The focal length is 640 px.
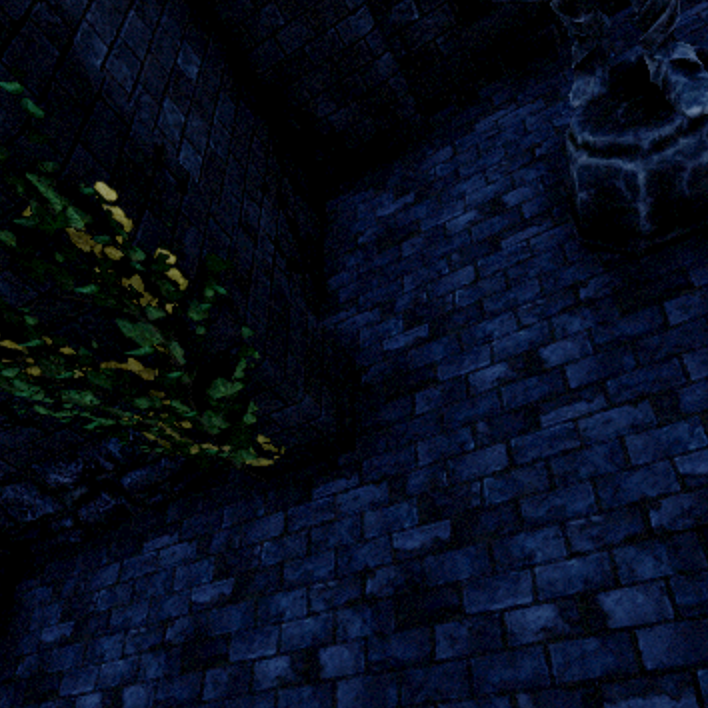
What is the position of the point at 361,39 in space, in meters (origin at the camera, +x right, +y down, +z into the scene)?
(0.05, -2.36, 5.25)

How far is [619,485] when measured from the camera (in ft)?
9.97

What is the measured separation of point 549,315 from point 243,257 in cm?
184

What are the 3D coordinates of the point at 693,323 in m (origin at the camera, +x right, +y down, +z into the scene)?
(1.76, -0.14, 3.38)

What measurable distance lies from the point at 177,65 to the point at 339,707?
4.09 metres

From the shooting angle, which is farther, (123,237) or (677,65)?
(677,65)

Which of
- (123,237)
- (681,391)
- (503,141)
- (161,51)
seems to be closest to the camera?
(123,237)

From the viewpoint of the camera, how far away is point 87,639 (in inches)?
170

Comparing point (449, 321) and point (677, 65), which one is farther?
point (449, 321)

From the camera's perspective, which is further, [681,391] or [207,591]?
[207,591]

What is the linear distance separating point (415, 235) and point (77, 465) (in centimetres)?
306

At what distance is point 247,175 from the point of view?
15.8 ft

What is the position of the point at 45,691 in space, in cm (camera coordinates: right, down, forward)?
(-217, 238, 423)

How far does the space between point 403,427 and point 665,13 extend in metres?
2.51

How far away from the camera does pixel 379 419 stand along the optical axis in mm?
4130

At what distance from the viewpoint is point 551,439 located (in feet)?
11.1

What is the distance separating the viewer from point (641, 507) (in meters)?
2.92

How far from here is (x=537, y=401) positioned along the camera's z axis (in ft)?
11.8

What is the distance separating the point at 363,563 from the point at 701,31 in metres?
4.30

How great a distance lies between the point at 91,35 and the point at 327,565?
321 centimetres

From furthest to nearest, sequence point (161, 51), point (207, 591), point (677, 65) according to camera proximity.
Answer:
point (161, 51)
point (207, 591)
point (677, 65)

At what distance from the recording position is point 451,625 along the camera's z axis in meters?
3.03

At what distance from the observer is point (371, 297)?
194 inches
